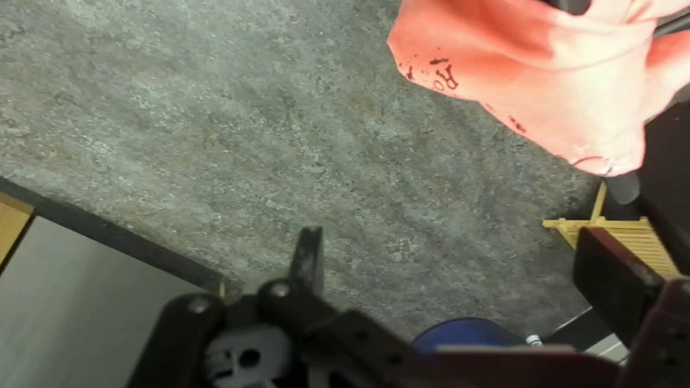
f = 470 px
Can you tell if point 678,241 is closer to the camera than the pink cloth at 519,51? No.
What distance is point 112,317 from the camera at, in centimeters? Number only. 127.1
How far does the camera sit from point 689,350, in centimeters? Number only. 8.6
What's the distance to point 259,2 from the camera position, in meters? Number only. 1.170
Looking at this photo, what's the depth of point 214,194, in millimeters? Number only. 1494
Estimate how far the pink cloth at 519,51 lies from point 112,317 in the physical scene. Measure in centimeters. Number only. 129.4
